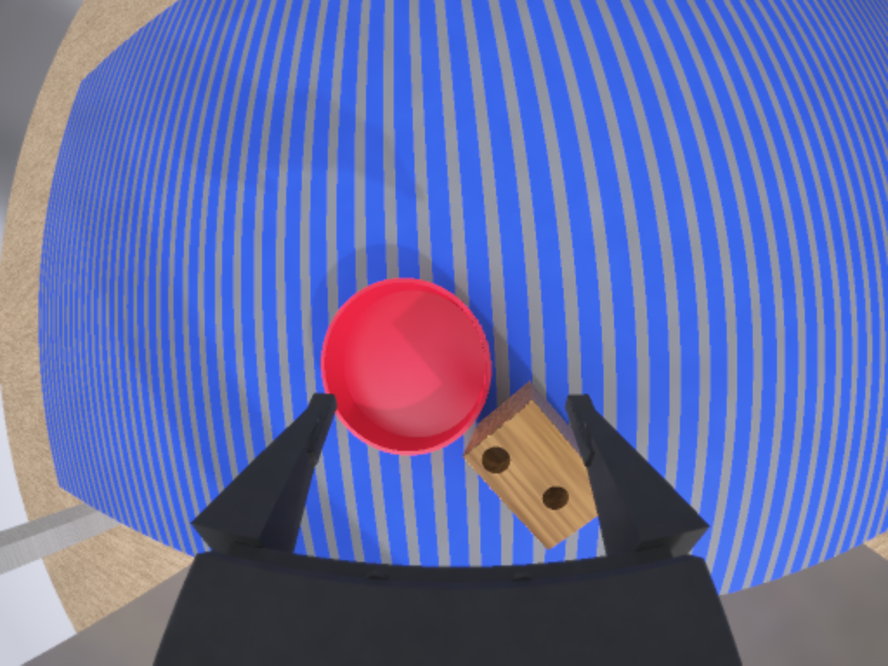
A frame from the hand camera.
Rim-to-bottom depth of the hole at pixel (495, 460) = 1.8 cm
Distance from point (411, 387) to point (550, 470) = 12.8 cm
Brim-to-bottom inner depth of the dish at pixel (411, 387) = 2.6 cm
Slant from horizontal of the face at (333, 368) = 83°
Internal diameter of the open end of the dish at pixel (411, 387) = 11.8 cm
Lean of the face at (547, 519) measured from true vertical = 89°
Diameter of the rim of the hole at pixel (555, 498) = 1.5 cm
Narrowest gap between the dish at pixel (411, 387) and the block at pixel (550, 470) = 0.5 cm
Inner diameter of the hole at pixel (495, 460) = 1.6 cm
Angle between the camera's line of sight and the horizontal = 78°
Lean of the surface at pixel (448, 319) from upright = 90°
